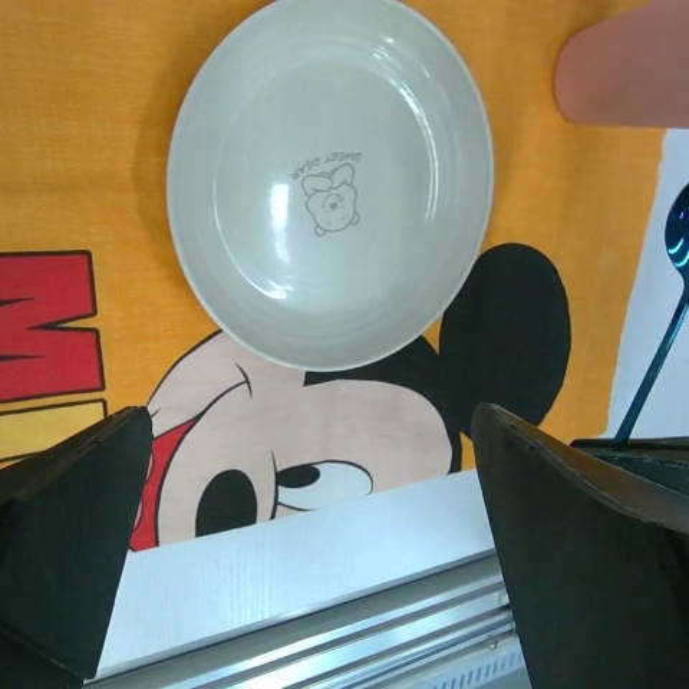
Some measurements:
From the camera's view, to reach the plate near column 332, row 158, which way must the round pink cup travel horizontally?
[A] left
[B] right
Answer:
A
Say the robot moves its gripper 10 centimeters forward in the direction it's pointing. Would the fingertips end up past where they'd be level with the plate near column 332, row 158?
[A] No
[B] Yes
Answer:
A
